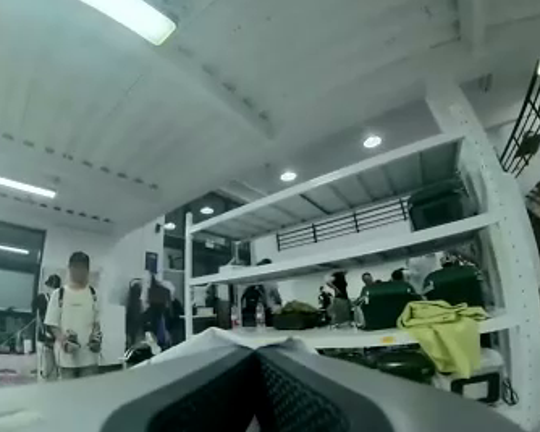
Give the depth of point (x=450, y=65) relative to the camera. 141.4cm
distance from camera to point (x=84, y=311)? 152.5cm
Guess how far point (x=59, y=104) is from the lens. 157.2cm
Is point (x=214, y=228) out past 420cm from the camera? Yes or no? no
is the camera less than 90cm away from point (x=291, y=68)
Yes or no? no
